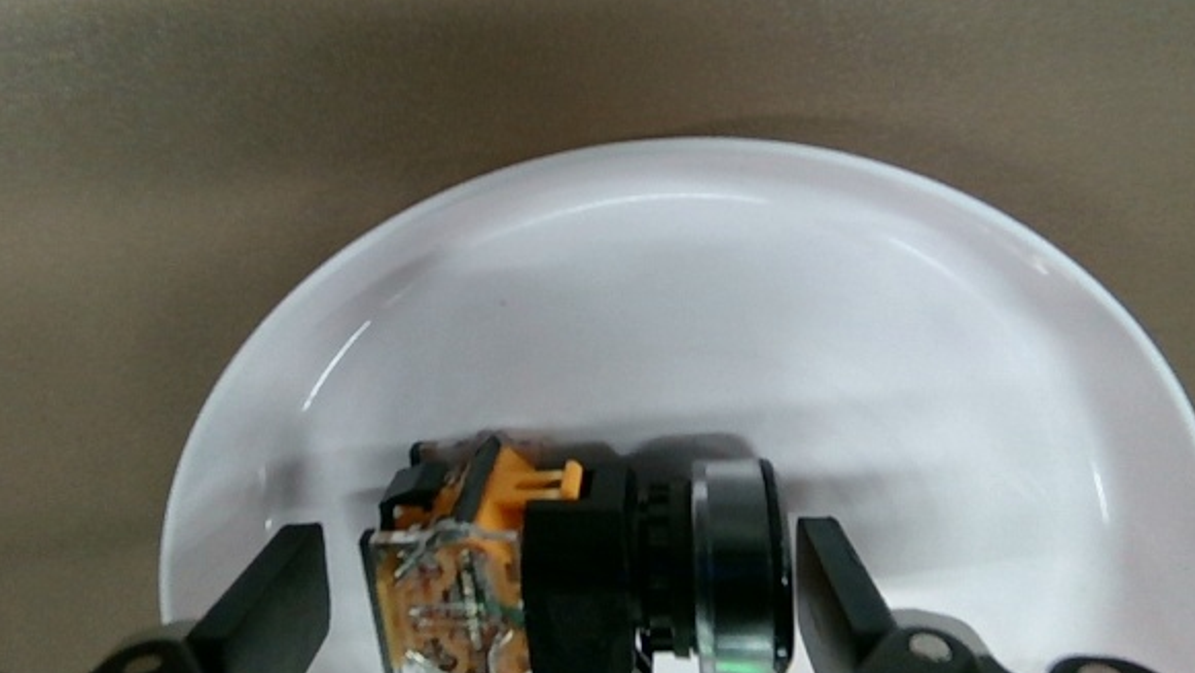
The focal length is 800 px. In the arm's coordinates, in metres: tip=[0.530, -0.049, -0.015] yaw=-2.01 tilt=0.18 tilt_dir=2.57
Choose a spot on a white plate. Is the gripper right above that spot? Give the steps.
White plate: at (945, 390)
Spot straight below the gripper: (561, 533)
Gap right in the picture ≈ 0.070 m
Gap up in the picture ≈ 0.039 m
Picture right, in the arm's axes = (cos(yaw), sin(yaw)) = (cos(-2.01), sin(-2.01)) = (-0.425, -0.905)
Picture up, in the arm's axes = (-sin(yaw), cos(yaw)) = (0.905, -0.425)
Move = gap right × picture right + gap up × picture up = 0.070 × (-0.425, -0.905) + 0.039 × (0.905, -0.425) = (0.006, -0.080) m
Target = tip + move = (0.530, -0.049) + (0.006, -0.080) = (0.536, -0.129) m
Distance to move = √(0.006² + (-0.080)²) = 0.080 m
Lined up (within 0.02 m)? 0.080 ≥ 0.02, so no
